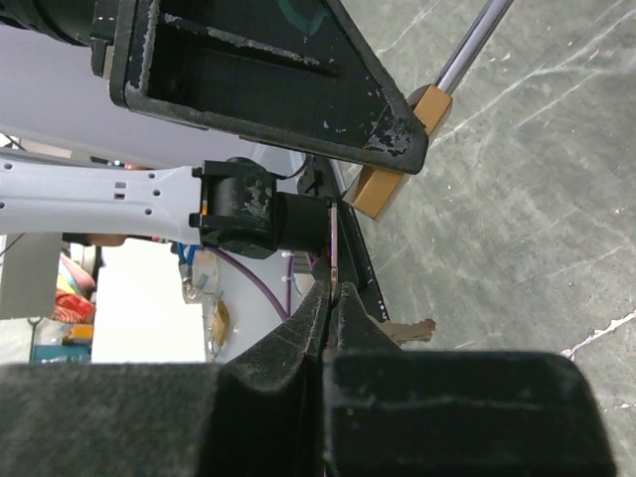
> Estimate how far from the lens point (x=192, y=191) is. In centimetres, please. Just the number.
40.7
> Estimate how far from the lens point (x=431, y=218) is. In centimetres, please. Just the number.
35.0
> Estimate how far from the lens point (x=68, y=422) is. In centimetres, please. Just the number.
3.2
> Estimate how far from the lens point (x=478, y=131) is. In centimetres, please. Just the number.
31.5
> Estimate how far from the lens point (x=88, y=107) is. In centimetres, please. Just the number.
65.1
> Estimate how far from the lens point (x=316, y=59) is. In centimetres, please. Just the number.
12.2
